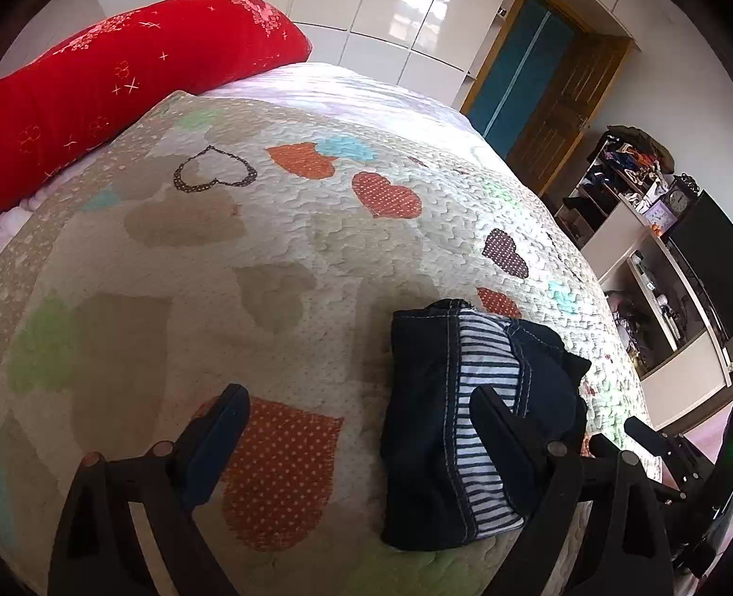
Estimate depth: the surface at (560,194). About 1930 mm.
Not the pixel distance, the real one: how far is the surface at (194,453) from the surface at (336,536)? ~105 mm
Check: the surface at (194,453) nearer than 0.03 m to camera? no
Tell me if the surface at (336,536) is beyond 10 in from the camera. no
